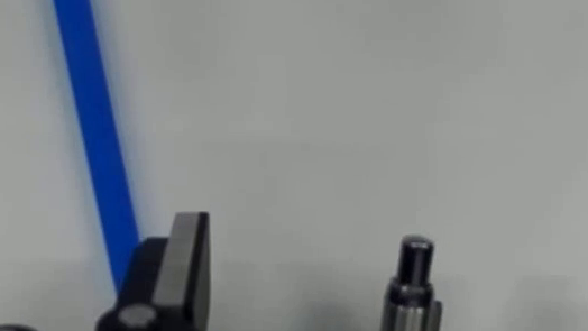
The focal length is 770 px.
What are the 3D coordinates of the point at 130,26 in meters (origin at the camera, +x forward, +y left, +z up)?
(0.175, 0.038, 0.032)

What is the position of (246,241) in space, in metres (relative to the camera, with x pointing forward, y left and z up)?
(0.188, 0.012, -0.019)

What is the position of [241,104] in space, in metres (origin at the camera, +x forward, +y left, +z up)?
(0.182, 0.013, 0.014)

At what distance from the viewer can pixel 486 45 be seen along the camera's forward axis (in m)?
0.186

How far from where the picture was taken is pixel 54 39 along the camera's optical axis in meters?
0.173

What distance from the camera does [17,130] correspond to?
17.6 cm

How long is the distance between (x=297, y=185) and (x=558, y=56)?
0.230ft

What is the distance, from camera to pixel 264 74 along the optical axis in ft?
0.594

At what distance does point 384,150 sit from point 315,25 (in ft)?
0.114

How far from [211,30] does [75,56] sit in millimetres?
32

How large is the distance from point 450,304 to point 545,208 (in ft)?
0.112

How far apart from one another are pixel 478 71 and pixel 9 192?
116 millimetres

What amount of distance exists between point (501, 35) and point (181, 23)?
3.00 inches

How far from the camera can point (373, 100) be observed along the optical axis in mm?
186

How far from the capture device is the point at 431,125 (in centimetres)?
18.9

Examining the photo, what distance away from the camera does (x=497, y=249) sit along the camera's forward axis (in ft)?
0.648

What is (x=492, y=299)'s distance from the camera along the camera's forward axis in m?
0.200

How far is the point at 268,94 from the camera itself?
0.597ft
